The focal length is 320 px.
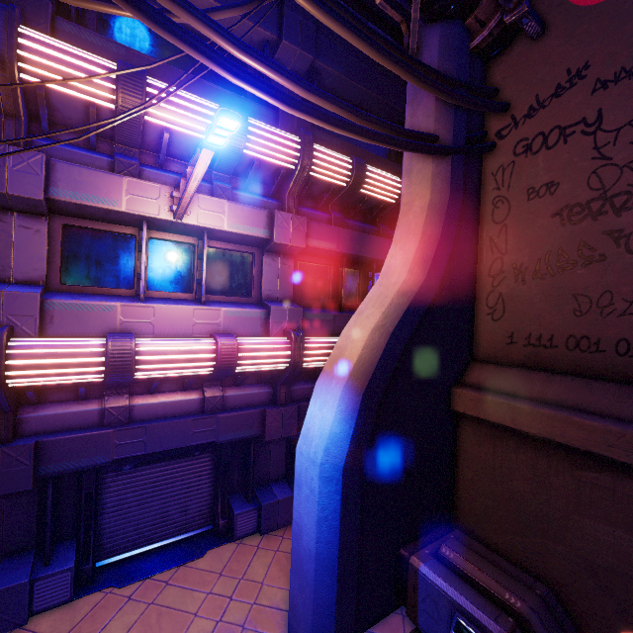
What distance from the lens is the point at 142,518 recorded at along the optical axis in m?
6.73

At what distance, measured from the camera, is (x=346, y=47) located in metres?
8.57

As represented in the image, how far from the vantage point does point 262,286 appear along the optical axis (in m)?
7.89

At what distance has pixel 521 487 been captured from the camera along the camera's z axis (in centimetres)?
559

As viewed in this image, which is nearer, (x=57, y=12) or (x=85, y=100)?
(x=85, y=100)

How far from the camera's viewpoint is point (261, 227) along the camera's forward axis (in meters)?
7.38

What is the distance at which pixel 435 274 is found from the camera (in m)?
5.68

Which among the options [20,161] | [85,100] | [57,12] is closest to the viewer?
[20,161]

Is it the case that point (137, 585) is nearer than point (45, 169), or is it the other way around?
point (45, 169)

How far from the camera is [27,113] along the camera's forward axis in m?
5.27

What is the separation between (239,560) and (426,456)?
4554 millimetres

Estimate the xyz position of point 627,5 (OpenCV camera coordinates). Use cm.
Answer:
(488, -488, 497)

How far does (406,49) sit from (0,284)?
29.2ft

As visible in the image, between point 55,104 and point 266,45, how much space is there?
4.79 m

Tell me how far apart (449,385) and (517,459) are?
166 cm

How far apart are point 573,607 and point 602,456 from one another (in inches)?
102

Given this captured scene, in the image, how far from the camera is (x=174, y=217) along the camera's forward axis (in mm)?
6242

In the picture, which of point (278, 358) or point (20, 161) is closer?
point (20, 161)

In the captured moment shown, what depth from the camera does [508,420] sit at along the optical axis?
5.55 metres

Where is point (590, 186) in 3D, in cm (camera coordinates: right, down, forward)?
(457, -217, 527)

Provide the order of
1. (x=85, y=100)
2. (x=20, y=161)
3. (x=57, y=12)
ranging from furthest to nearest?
(x=57, y=12) → (x=85, y=100) → (x=20, y=161)

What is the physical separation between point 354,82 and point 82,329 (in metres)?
9.05

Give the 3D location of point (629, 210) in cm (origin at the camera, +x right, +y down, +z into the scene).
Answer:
(482, -164, 487)
